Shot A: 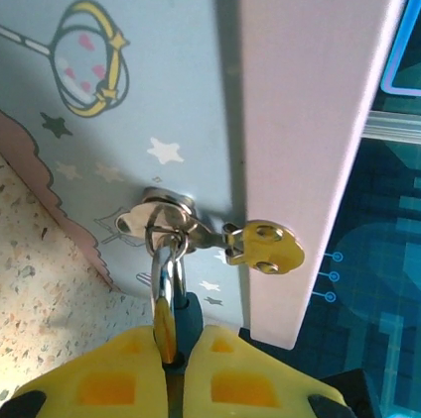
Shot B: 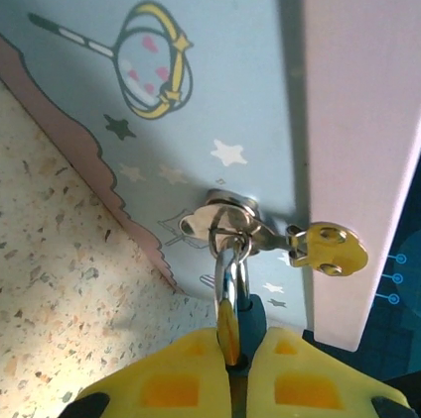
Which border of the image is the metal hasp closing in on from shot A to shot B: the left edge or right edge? right edge
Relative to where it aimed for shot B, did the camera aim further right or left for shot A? right
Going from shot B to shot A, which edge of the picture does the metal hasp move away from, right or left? right
